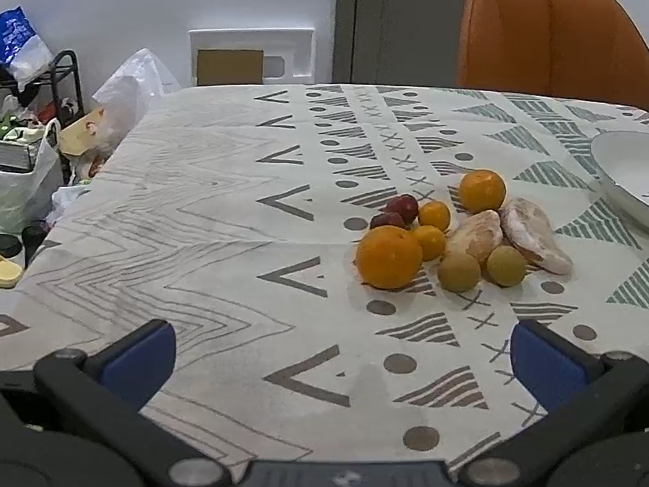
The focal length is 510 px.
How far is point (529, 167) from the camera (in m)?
0.465
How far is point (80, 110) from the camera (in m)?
1.776
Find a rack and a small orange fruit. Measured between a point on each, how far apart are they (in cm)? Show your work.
Rack: at (64, 66), depth: about 166.6 cm
Small orange fruit: at (387, 257), depth: about 30.9 cm
Offset in the image plane: about 122.4 cm
Depth offset = 166.6 - 30.9 = 135.7 cm
Straight-line distance = sqrt(offset in the image plane^2 + depth offset^2) = sqrt(122.4^2 + 135.7^2) = 182.7 cm
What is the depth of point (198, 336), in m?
0.268
